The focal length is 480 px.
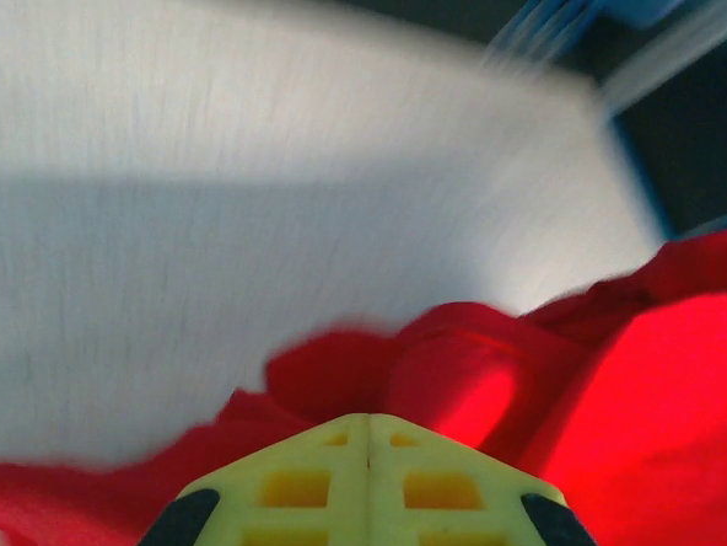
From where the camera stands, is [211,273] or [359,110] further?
[359,110]

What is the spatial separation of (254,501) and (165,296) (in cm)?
25.8

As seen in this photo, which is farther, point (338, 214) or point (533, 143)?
point (533, 143)

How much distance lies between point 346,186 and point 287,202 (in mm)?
63

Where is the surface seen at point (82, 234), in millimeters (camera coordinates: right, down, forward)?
(-169, -23, 285)

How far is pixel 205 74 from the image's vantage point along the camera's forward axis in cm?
37.9

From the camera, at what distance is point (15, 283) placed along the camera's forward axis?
10.14 inches

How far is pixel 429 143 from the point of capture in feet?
1.625

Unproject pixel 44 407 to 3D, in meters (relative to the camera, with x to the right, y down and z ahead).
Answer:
(-0.164, 0.069, 0.244)

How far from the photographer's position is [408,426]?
0.084m

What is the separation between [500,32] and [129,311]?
0.533 m

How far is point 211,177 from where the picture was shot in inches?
13.62

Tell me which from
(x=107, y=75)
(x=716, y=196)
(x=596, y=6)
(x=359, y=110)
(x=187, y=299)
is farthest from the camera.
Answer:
(x=716, y=196)

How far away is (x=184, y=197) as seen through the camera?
0.329m

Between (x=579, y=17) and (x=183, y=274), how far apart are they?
58.0 centimetres

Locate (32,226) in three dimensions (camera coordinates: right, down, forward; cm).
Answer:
(-19.1, -2.7, 27.3)

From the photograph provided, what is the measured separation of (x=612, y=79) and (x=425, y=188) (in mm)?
477

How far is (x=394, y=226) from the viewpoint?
0.423m

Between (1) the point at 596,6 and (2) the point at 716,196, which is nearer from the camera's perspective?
(1) the point at 596,6

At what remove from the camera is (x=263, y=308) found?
0.329 meters

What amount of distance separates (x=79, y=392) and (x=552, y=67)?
697 mm

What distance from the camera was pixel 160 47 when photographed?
1.199 feet

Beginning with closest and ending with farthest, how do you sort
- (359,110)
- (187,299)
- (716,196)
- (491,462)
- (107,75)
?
(491,462)
(187,299)
(107,75)
(359,110)
(716,196)
